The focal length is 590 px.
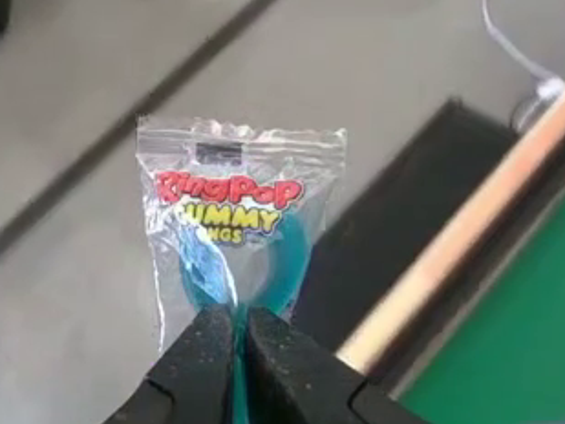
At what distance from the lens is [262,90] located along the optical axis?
5.478 ft

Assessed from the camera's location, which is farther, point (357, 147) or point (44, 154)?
point (44, 154)

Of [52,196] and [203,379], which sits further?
[52,196]

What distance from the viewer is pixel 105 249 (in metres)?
1.496

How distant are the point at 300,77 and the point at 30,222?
0.857 metres

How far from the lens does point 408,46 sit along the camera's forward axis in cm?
165.8

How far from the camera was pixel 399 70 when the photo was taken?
5.321 feet

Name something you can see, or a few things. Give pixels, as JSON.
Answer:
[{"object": "blue ring sweet", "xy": [238, 233]}]

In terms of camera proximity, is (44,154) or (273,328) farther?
(44,154)

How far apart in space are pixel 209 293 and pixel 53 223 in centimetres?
158.9

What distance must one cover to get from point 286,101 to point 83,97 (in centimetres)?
64.8

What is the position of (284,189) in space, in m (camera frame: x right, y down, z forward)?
(0.000, -0.004, 0.109)

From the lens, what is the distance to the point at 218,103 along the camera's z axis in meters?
1.674

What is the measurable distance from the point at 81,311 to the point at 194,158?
1.416 meters

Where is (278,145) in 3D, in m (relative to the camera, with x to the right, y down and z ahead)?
(-0.001, -0.012, 0.110)

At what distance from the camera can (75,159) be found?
166.8 centimetres

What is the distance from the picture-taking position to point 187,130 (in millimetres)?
108

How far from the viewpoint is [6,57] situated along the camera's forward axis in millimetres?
1952
